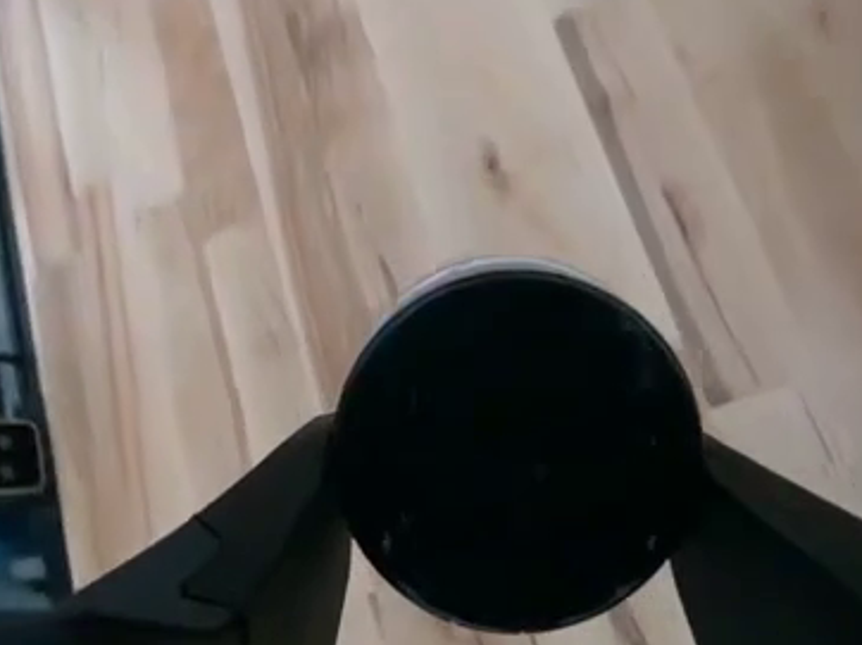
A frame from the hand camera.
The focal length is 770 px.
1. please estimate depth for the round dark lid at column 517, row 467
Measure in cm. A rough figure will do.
~9 centimetres.
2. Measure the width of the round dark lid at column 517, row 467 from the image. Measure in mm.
~43 millimetres.
